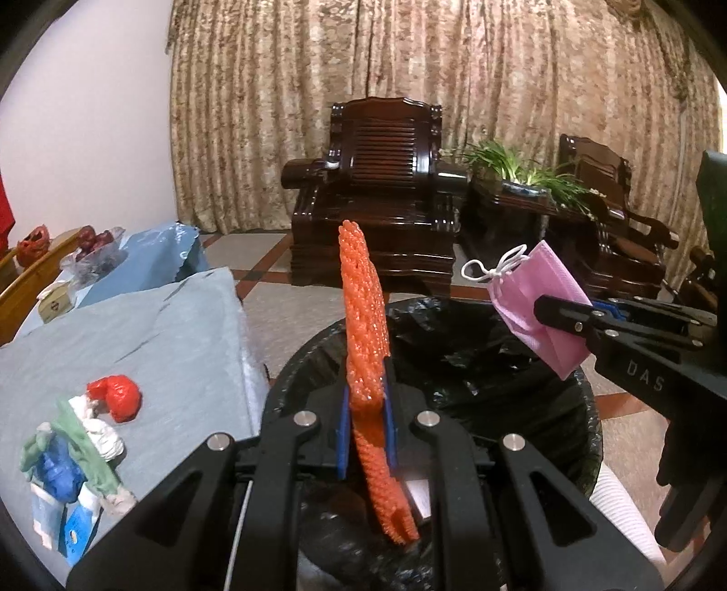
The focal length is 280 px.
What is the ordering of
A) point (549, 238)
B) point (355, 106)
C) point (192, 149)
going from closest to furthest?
point (355, 106), point (549, 238), point (192, 149)

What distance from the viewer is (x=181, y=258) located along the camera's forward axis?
0.83m

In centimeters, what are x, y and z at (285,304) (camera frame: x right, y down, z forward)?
(-38.5, 2.7, 129.7)

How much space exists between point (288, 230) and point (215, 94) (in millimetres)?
1370

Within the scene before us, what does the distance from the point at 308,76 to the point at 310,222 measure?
4.069ft

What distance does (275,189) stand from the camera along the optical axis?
6.577 feet

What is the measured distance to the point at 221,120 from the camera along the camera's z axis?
1675 millimetres

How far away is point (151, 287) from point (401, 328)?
61.8 cm

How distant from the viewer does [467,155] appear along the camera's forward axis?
1.50 metres

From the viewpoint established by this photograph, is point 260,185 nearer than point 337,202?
No

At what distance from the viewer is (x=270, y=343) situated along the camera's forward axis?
1.07m

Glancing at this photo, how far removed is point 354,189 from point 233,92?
1330mm

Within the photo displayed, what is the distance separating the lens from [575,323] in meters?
0.12

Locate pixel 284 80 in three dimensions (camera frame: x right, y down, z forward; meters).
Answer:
(-0.597, -1.604, 1.527)

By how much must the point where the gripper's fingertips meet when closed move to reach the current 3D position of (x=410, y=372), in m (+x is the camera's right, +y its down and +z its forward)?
(0.063, 0.070, 0.253)

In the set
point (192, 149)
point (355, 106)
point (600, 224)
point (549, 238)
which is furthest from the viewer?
point (192, 149)

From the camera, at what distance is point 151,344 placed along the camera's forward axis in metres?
0.33

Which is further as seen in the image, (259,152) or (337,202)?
(259,152)

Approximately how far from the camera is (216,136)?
1.74m

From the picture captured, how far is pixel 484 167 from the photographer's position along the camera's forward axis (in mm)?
1438

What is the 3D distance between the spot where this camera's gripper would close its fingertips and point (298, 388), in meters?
0.17

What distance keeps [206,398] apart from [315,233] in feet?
3.60

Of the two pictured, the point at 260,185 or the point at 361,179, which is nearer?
the point at 361,179

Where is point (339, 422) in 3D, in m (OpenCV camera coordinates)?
(-0.008, 0.038, 0.080)

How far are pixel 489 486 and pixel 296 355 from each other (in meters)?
0.26

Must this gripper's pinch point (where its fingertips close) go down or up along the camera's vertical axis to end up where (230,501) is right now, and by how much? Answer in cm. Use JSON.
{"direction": "down", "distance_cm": 1.9}

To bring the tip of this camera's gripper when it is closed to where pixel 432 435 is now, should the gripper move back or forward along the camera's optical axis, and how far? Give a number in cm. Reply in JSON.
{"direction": "back", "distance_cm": 5.9}
